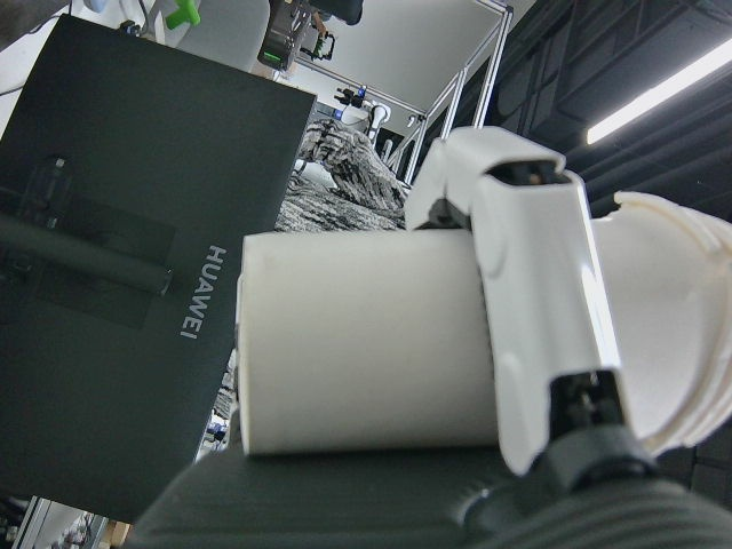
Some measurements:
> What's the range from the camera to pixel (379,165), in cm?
about 132.6 cm
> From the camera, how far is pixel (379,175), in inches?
about 52.0 in
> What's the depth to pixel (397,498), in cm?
about 8.8 cm
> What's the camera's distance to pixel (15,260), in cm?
about 57.2 cm
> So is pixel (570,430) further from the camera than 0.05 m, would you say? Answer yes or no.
yes
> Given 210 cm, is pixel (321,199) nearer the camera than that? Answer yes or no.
yes
